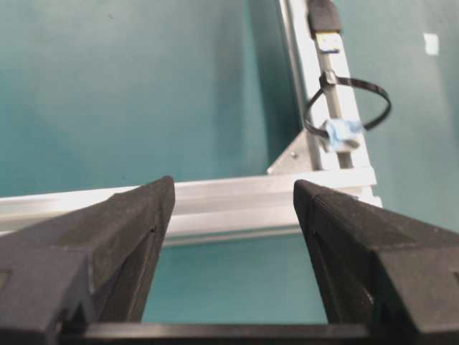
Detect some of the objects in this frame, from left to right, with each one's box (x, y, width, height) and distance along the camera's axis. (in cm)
1. silver aluminum frame: [0, 0, 381, 245]; 25.4 cm
2. black cable tie: [303, 70, 89, 69]; 20.3 cm
3. light blue plastic piece: [325, 119, 39, 31]; 26.6 cm

